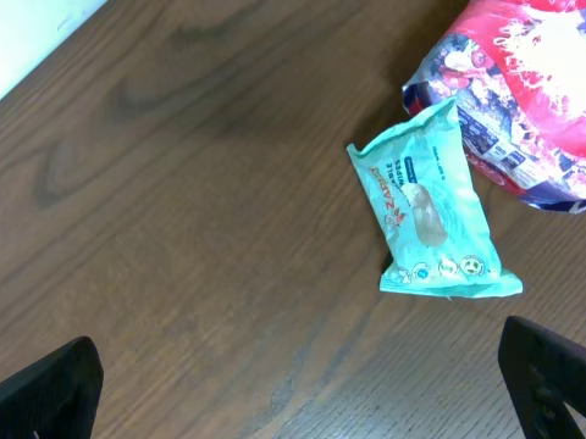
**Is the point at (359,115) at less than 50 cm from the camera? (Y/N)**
Y

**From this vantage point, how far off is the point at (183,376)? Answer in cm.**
Maybe 29 cm.

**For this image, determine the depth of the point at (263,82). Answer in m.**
About 0.31 m from the camera.

